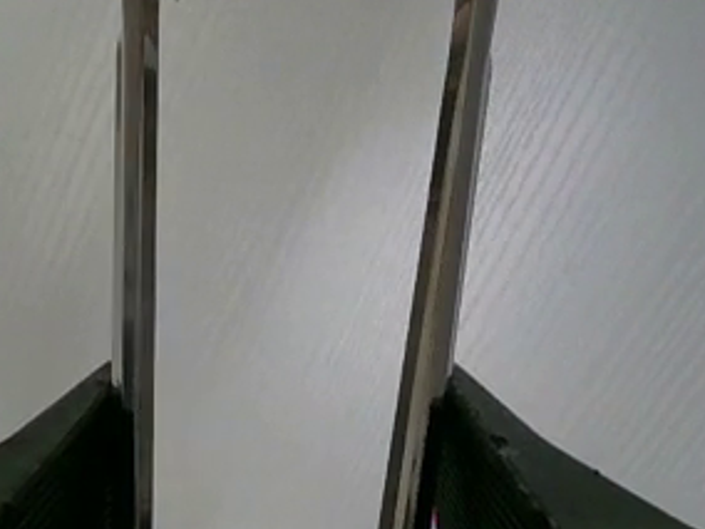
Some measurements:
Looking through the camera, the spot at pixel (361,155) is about 12 inches away.
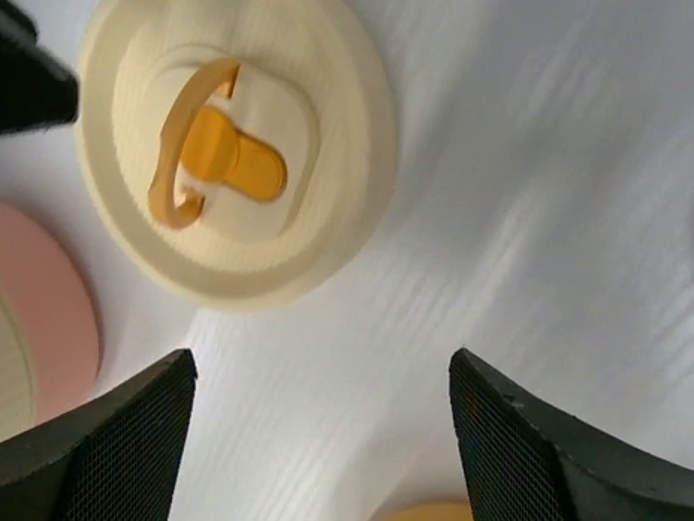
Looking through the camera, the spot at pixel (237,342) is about 9 inches away.
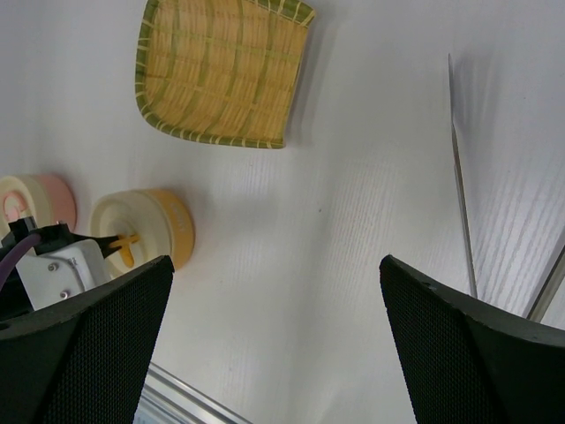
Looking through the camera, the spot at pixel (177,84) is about 16 inches away.
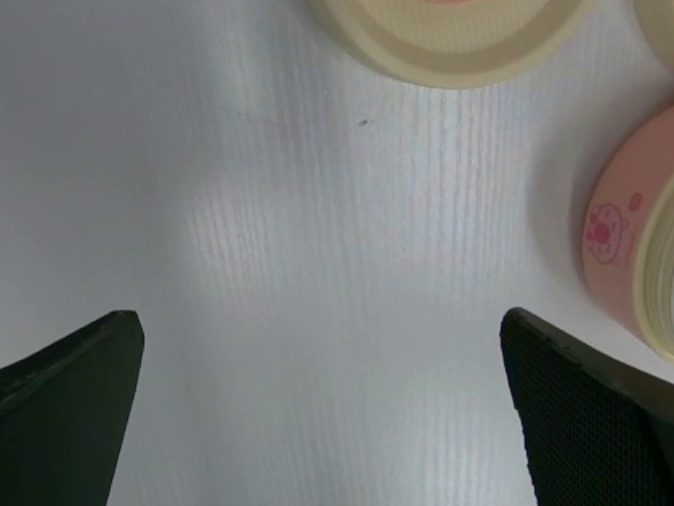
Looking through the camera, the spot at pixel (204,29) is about 8 inches away.
